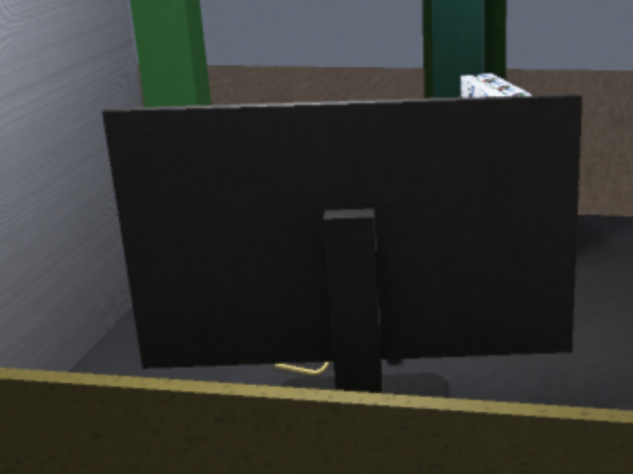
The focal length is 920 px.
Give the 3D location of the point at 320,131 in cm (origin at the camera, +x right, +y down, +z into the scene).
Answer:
(0.5, -11.5, 100.5)

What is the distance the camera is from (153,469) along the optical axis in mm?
1016

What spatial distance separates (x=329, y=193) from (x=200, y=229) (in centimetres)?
15.2

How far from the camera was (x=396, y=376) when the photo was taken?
1212 millimetres

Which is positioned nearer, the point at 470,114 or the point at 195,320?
the point at 470,114

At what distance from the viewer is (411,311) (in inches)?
42.64

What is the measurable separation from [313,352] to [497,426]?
0.294 m

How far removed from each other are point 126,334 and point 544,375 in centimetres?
61.3

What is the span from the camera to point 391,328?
1094mm

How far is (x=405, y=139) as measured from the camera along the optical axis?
100.1cm

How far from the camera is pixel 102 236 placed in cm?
174.3

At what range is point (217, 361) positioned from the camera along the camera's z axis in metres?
1.128

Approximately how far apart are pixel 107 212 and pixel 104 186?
50mm

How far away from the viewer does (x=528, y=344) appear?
1.089 meters

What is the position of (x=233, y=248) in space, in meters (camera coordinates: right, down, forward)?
(-0.093, 0.012, 1.067)
